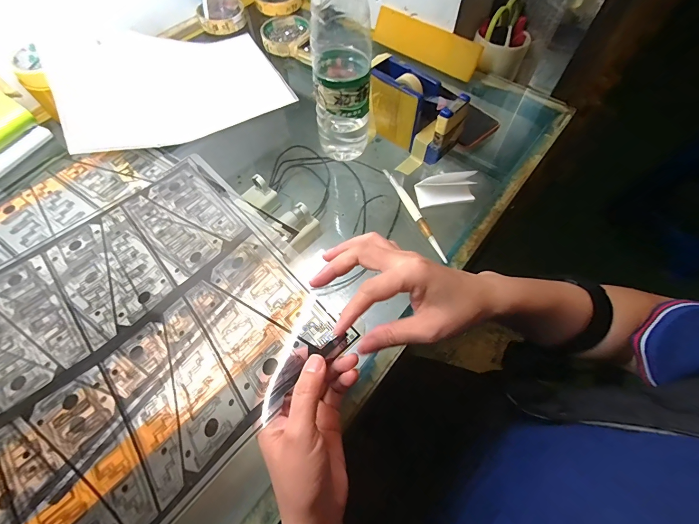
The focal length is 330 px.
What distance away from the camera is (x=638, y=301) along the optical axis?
1.058 ft

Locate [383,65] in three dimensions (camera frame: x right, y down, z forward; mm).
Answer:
(43, -250, 426)

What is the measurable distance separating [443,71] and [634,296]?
0.42 m

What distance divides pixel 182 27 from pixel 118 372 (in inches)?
23.93

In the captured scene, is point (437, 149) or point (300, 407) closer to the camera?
point (300, 407)

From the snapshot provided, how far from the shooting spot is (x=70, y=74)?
1.454 feet

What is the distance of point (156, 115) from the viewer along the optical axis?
0.48 m

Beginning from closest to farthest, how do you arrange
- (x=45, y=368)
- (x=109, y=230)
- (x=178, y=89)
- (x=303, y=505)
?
(x=303, y=505), (x=45, y=368), (x=109, y=230), (x=178, y=89)

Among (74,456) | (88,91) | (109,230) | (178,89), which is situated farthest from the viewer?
(178,89)

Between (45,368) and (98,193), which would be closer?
(45,368)

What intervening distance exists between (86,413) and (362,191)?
50.9 centimetres

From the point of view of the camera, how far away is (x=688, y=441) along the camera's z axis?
0.628 ft

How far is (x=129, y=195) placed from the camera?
0.43 m

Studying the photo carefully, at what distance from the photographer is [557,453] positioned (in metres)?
0.24

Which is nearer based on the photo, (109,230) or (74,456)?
(74,456)

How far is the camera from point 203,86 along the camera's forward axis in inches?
20.75

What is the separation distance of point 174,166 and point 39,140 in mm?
218

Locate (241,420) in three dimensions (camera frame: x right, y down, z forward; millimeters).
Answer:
(-83, 123, 260)

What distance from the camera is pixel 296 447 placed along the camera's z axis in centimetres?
22.8

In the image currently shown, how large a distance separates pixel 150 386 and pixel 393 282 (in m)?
0.25

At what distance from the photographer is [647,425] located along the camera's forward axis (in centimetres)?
21.5

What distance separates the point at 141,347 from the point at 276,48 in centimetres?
50.6

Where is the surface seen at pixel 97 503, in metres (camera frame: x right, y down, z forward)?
(-0.203, 0.195, 0.270)
